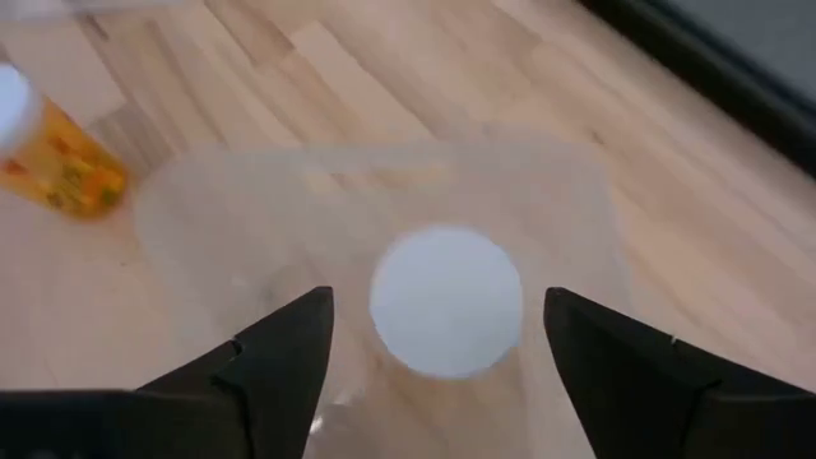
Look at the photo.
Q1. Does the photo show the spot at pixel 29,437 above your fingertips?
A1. No

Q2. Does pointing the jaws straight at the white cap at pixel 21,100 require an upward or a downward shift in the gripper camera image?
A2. Up

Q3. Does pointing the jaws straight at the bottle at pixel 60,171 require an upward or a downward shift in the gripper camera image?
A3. Up

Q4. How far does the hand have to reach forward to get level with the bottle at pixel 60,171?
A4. Approximately 7.9 centimeters

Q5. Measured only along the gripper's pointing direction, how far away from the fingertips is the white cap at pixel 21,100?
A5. Approximately 7.2 centimeters

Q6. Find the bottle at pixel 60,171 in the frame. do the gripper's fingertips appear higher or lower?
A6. Lower

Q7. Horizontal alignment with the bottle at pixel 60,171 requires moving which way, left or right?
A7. Left

